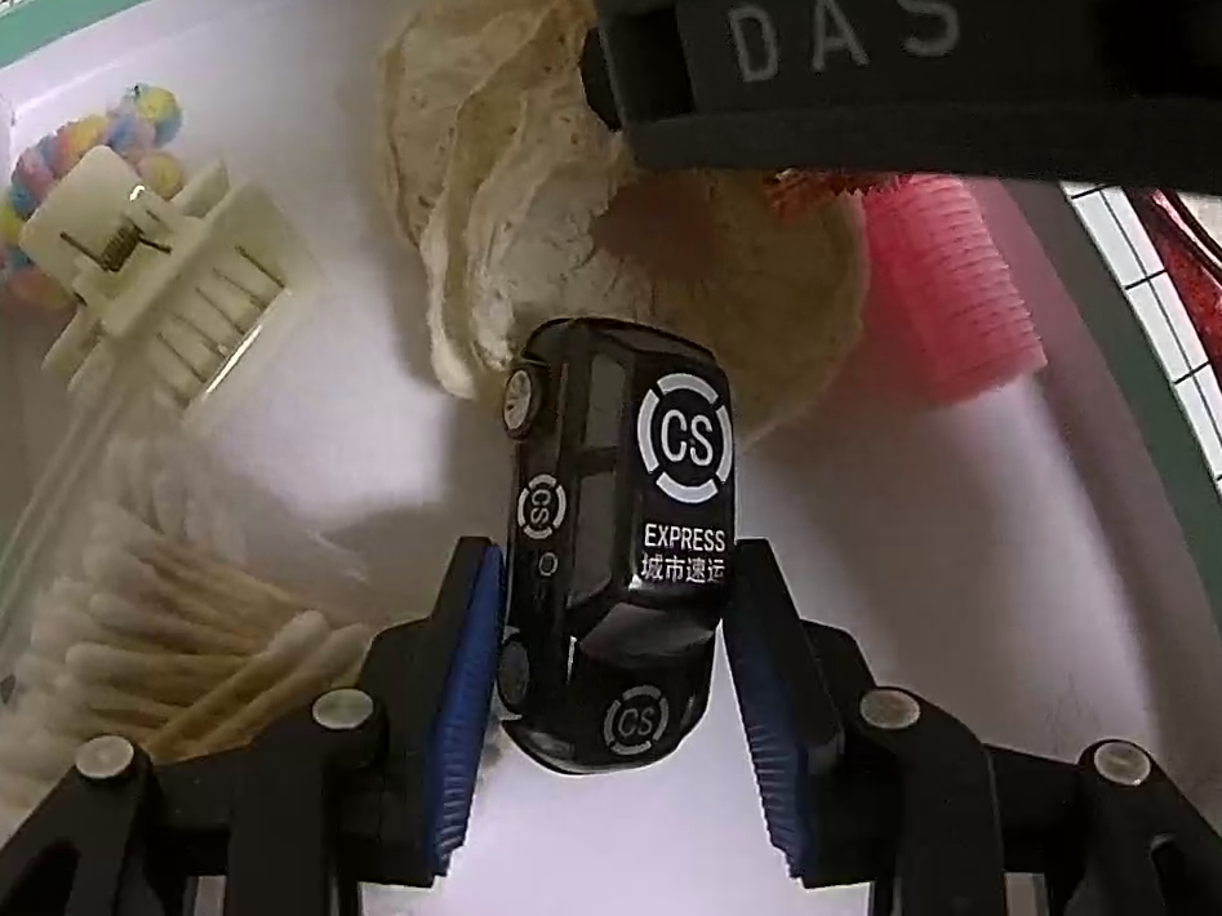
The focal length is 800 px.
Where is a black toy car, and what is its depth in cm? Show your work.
Position in the image: (612, 413)
Edges: (510, 543), (729, 548)
Apparent size = sqrt((729 - 510)^2 + (548 - 543)^2) = 219 px
Real size ≈ 3.1 cm
Distance from the camera = focal length * real size / apparent size = 800 * 3.1 / 219 = 11.3 cm
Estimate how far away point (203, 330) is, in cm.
12.9
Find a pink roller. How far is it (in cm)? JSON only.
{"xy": [942, 303], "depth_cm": 14.4}
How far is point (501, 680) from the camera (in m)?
0.107
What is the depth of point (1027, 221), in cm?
15.9
